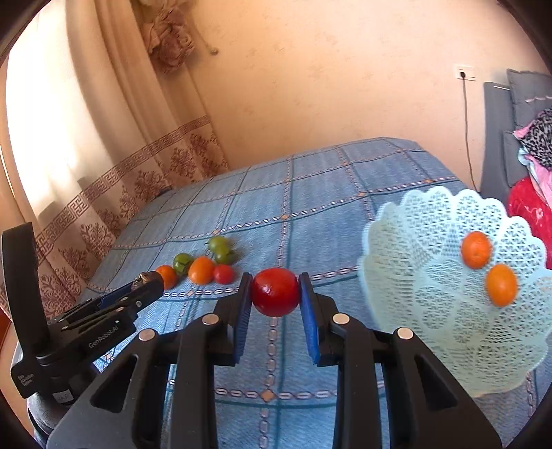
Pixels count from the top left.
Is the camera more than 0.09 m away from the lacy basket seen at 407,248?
Yes
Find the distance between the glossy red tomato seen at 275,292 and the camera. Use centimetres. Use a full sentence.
In this image, the depth of the glossy red tomato seen at 275,292 is roughly 10.7 cm.
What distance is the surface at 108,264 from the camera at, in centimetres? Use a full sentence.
The surface at 108,264 sits 39.7 cm from the camera.
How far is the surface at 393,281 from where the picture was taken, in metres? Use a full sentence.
The surface at 393,281 sits 0.163 m from the camera.
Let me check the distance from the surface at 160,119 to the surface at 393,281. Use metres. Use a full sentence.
A straight line from the surface at 160,119 to the surface at 393,281 would be 0.904 m long.
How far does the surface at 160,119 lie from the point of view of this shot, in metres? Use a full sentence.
The distance from the camera to the surface at 160,119 is 0.684 m.
